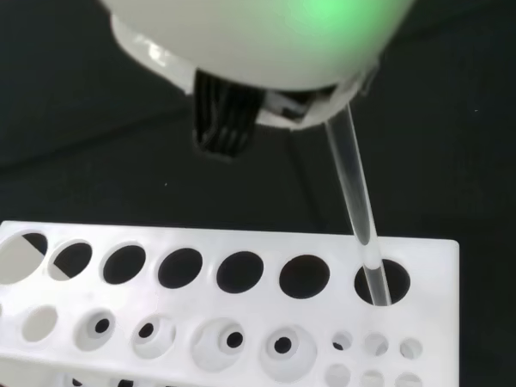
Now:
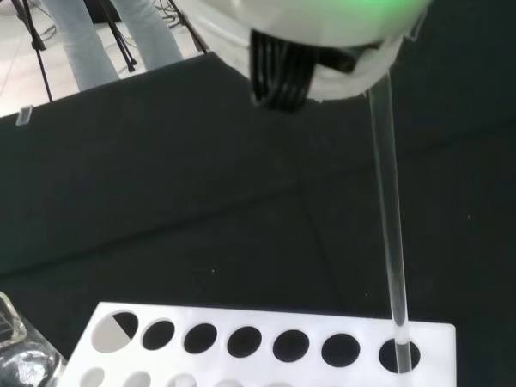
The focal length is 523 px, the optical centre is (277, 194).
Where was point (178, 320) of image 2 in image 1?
[97, 241]
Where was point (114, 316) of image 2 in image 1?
[24, 237]
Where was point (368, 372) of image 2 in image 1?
[340, 305]
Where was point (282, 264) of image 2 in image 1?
[247, 175]
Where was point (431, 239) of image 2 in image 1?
[428, 140]
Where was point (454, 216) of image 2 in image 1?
[458, 111]
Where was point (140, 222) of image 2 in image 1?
[83, 129]
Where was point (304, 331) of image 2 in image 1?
[258, 253]
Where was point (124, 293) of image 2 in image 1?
[61, 212]
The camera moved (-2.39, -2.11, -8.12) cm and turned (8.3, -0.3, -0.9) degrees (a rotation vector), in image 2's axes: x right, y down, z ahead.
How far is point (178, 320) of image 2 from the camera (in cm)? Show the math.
In image 1: (97, 241)
Lens distortion: small
Corrected for the turn = (97, 241) rotated by (-8.3, 0.3, 0.9) degrees = (95, 316)
Parallax in x = 95 - 178 = -83 px
Pixels from centre = 95 - 277 = -182 px
Depth = (focal length * move right - pixels from centre * move ahead) / parallax = (523 * (-2.39) - (-182) * (-8.12)) / (-83) = (-1249.97 - 1477.84) / (-83) = -2727.81 / (-83) = 32.9 cm
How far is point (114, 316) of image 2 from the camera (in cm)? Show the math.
In image 1: (24, 237)
Lens distortion: small
Corrected for the turn = (24, 237) rotated by (-8.3, 0.3, 0.9) degrees = (21, 310)
Parallax in x = 21 - 114 = -93 px
Pixels from centre = 21 - 277 = -256 px
Depth = (focal length * move right - pixels from centre * move ahead) / parallax = (523 * (-2.39) - (-256) * (-8.12)) / (-93) = (-1249.97 - 2078.72) / (-93) = -3328.69 / (-93) = 35.8 cm
